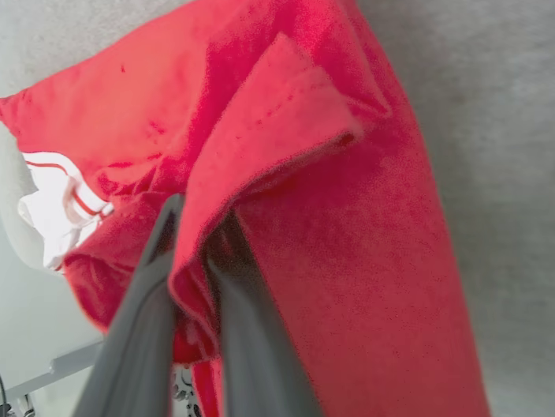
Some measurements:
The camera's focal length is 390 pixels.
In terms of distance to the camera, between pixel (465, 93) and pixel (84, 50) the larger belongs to pixel (84, 50).
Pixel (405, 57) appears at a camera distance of 5.0 in.
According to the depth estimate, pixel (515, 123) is 4.6 in from the camera.
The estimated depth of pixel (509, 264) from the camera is 5.1 in.
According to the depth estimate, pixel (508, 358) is 5.5 in from the camera.
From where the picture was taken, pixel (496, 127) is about 4.7 in away.
